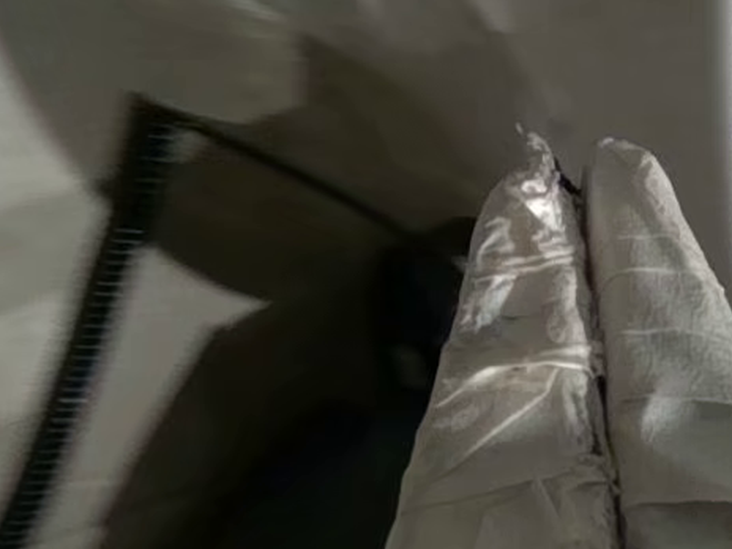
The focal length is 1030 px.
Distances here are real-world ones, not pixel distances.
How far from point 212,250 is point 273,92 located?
3.91 inches

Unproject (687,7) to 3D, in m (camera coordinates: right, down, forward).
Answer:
(0.055, -0.046, 0.168)

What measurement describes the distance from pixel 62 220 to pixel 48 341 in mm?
68

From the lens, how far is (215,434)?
0.654m

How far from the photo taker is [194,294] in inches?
24.35

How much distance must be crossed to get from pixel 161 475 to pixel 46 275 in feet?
0.487

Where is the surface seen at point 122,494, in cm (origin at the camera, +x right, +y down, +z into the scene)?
(-14.2, 13.0, 63.1)

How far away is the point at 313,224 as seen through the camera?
64.5 cm

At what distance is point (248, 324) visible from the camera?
645mm

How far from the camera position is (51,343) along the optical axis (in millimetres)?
582

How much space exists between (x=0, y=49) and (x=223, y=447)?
273 millimetres

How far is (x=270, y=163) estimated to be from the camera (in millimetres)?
613

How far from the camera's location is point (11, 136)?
542mm

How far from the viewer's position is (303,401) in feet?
2.233

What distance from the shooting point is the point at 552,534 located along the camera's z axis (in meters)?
0.081

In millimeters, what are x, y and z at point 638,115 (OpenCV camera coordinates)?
(52, -31, 192)
